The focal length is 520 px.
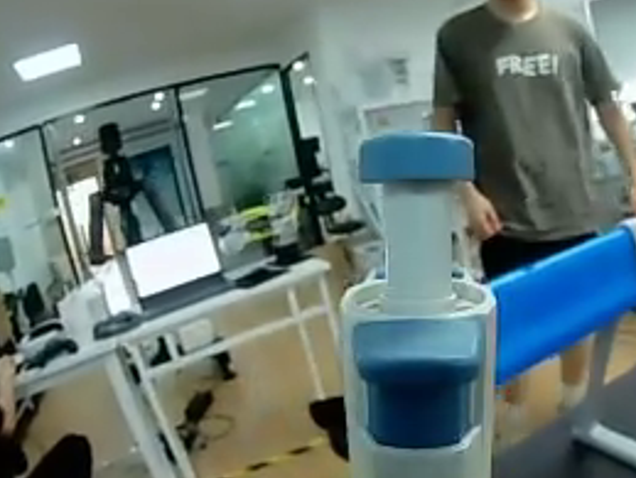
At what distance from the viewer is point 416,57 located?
4998mm

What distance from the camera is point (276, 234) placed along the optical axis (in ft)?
6.754

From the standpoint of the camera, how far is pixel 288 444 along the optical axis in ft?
6.960

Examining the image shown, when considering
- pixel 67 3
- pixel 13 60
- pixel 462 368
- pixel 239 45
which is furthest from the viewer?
pixel 239 45

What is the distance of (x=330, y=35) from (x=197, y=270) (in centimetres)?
346.9

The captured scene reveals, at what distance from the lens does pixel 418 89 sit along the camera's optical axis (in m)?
5.016

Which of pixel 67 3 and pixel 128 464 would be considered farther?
pixel 67 3

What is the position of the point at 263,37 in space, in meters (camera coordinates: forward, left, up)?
(5.539, 0.668, 2.253)

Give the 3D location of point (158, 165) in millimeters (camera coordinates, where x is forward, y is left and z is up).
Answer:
(5735, 1834, 858)

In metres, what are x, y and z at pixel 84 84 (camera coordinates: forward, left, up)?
(5.249, 2.647, 1.754)

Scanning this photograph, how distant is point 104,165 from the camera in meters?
2.930

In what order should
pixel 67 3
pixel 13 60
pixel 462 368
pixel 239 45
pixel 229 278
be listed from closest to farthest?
pixel 462 368 < pixel 229 278 < pixel 67 3 < pixel 13 60 < pixel 239 45

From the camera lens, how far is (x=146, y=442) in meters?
1.666

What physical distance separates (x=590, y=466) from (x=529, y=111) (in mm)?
856

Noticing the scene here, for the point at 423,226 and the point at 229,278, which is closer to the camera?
the point at 423,226

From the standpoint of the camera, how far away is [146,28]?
4208 millimetres

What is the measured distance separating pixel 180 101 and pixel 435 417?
6.094m

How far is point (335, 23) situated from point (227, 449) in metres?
3.991

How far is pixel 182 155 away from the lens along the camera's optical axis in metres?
5.812

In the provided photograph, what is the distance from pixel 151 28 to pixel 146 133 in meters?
1.636

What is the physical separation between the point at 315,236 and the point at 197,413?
135.73 inches

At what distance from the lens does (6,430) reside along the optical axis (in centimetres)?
126.0

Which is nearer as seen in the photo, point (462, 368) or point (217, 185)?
point (462, 368)
